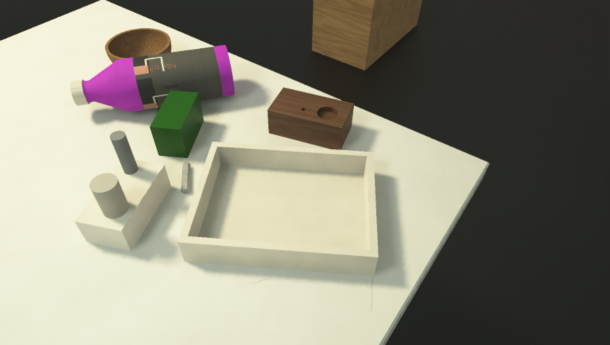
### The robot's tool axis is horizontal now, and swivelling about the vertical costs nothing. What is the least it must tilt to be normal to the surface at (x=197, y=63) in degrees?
58 deg.

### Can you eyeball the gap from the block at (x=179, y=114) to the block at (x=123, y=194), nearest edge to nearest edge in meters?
0.040 meters.

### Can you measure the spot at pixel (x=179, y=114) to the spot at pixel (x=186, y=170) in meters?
0.064 meters.

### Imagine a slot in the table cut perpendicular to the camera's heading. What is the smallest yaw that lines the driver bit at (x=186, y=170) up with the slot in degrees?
81 deg.

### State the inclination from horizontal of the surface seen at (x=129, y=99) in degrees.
88 deg.

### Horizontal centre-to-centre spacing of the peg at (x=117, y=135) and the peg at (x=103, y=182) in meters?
0.050 meters.

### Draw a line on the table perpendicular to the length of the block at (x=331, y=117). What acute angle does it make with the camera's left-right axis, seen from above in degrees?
71 deg.

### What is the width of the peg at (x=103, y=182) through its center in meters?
0.023 meters.

